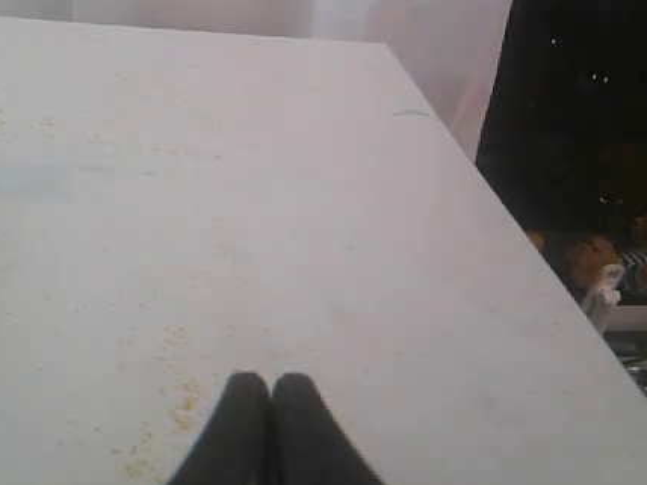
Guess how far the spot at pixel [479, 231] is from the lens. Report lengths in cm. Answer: 48.5 cm
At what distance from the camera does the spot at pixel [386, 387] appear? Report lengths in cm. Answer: 35.7 cm
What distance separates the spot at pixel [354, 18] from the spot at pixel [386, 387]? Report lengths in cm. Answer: 49.4 cm
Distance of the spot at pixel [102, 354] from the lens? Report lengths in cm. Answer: 34.2 cm
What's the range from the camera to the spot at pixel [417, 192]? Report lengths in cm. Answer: 51.5 cm
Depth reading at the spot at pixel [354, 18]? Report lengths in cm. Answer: 75.4 cm
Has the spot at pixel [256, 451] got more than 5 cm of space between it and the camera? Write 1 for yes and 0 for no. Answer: 1
